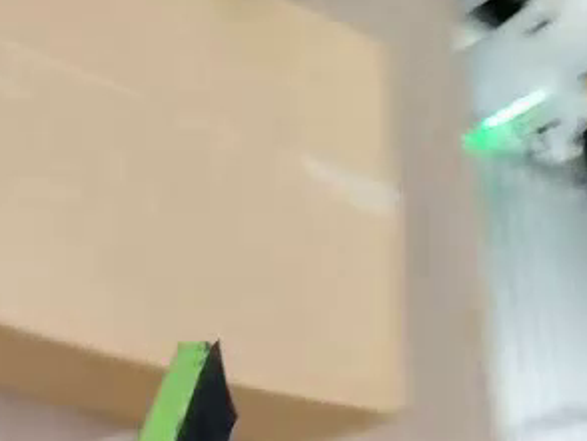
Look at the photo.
Q1. Estimate depth: the spot at pixel column 200, row 28.
Options: 38.8 cm | 78.3 cm
A1. 38.8 cm

Q2. Estimate depth: the spot at pixel column 134, row 122.
Options: 34.0 cm | 146.7 cm | 70.6 cm
A2. 34.0 cm

Q3. Estimate depth: the spot at pixel column 186, row 62.
Options: 18.1 cm | 12.6 cm | 26.0 cm | 37.2 cm
A3. 37.2 cm

Q4. Estimate depth: the spot at pixel column 186, row 212.
Options: 33.3 cm | 18.0 cm | 9.7 cm | 5.2 cm
A4. 33.3 cm

Q5. Estimate depth: the spot at pixel column 326, row 26.
Options: 42.7 cm | 22.6 cm | 12.0 cm
A5. 42.7 cm

Q6. Estimate depth: the spot at pixel column 304, row 390.
Options: 16.6 cm | 59.2 cm | 31.4 cm | 111.8 cm
A6. 31.4 cm

Q7. What is the distance between the camera and the spot at pixel column 458, row 292?
Options: 107.1 cm | 54.0 cm | 212.3 cm | 27.2 cm
A7. 54.0 cm

